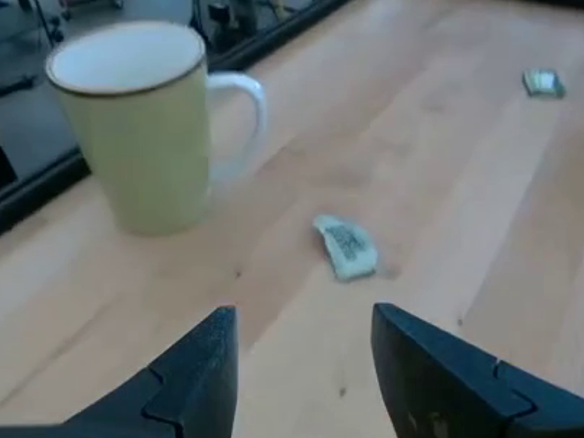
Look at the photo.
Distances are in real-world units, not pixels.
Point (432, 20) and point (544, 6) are 6 in apart.
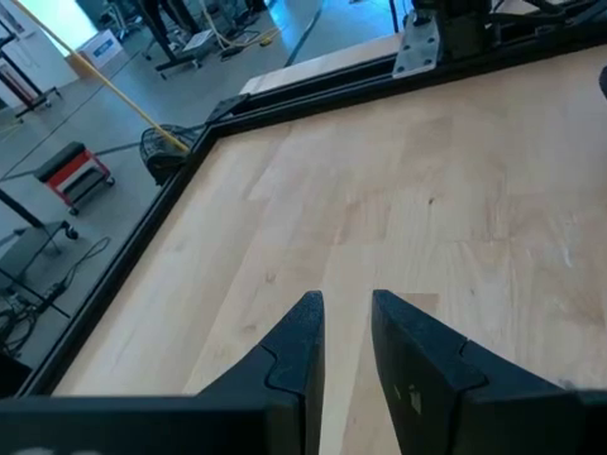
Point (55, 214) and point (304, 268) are 127 in apart.
